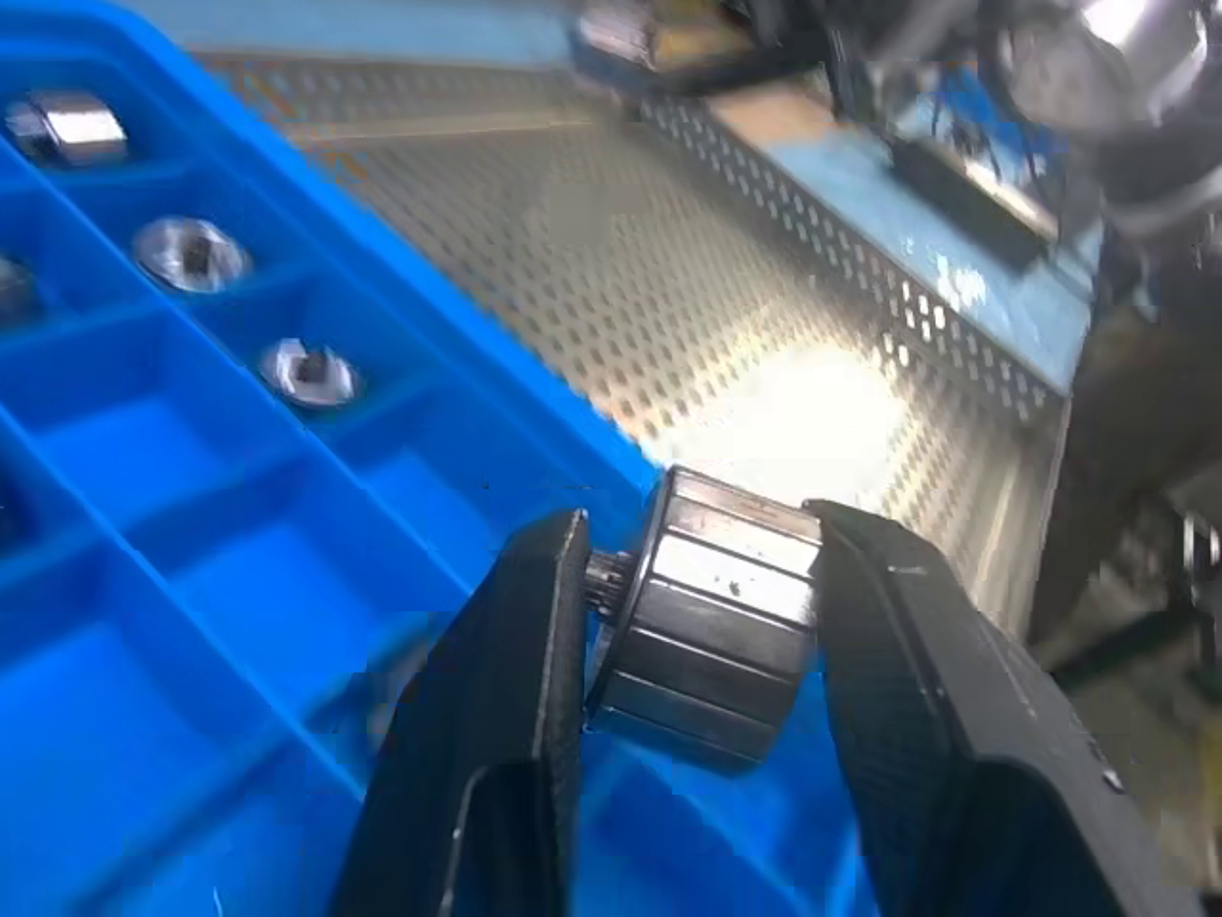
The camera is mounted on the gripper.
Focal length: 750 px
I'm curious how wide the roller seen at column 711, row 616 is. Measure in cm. around 2.8 centimeters
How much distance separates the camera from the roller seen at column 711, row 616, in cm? around 8.7 centimeters
